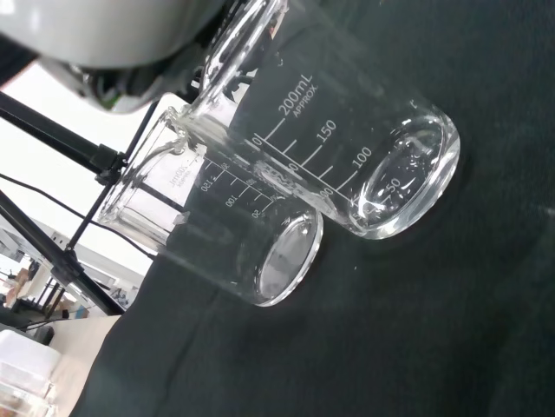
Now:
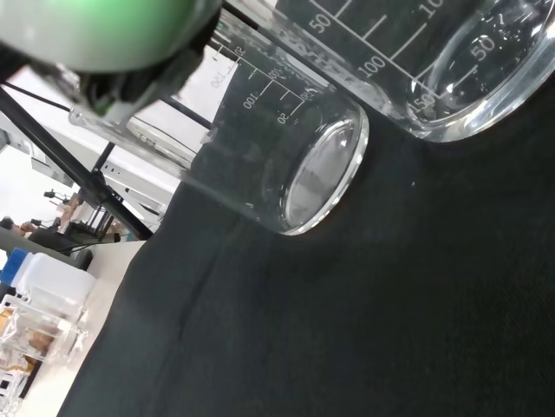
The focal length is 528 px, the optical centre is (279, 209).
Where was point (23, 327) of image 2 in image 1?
out of view
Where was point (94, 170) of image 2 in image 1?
[68, 249]
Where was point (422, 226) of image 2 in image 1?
[362, 298]
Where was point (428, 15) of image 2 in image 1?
[358, 166]
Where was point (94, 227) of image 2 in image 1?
[41, 304]
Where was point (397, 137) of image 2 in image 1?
[344, 233]
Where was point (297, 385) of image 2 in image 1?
out of view
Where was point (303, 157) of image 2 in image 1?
[272, 244]
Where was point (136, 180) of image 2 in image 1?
[91, 253]
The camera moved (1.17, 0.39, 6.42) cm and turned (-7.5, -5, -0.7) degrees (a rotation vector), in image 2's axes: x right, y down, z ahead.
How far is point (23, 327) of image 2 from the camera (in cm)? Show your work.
Same point in image 1: out of view, so can't triangulate
Depth ≈ 62.4 cm
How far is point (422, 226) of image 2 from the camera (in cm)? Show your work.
Same point in image 1: (362, 298)
Lens distortion: small
Without the rotation = (362, 298) rotated by (7.5, 5, 0.7) degrees = (408, 230)
Parallax in x = 408 - 422 = -14 px
Pixels from centre = 408 - 279 = 129 px
Depth = (focal length · move right - pixels from centre · move ahead) / parallax = (528 · 1.17 - 129 · 6.42) / (-14) = (617.76 - 828.18) / (-14) = -210.42 / (-14) = 15.0 cm
